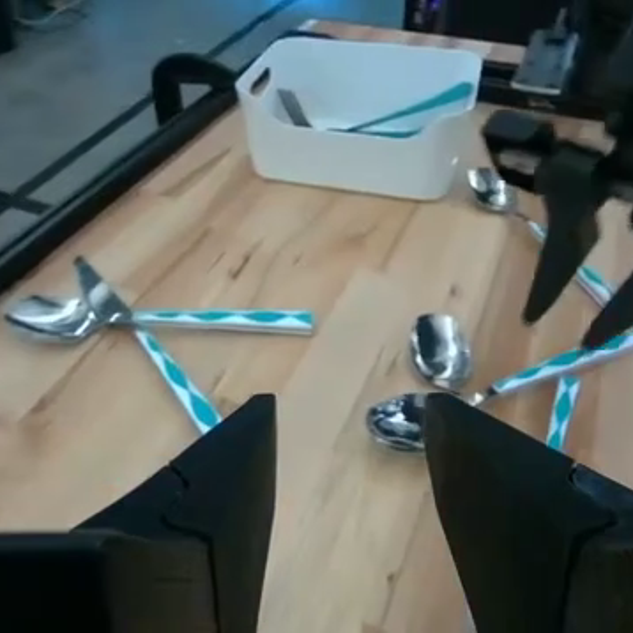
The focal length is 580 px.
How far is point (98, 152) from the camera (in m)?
2.214
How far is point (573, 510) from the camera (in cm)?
6.3
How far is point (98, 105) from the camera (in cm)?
252.3
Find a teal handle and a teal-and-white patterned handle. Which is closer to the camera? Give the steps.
Teal handle: at (457, 92), depth ≈ 51.6 cm
Teal-and-white patterned handle: at (283, 322), depth ≈ 37.5 cm
Compare the depths: 37.5 < 51.6
Closer: teal-and-white patterned handle
